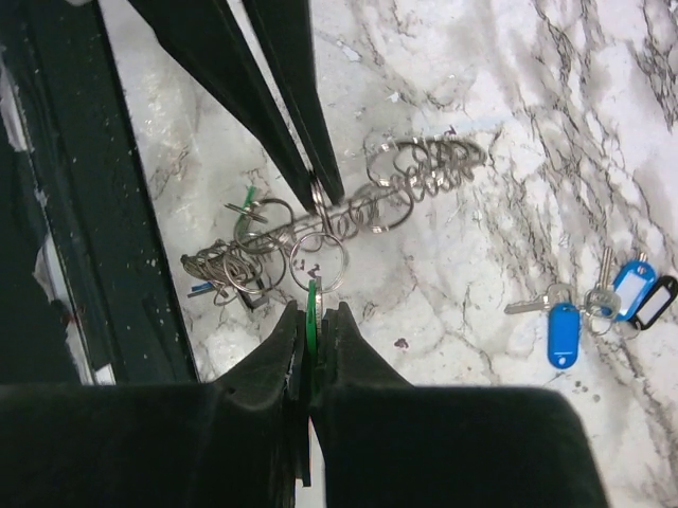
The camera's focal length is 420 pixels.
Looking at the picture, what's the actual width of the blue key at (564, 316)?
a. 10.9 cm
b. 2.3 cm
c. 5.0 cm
b
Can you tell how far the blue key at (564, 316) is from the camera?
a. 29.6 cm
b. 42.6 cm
a
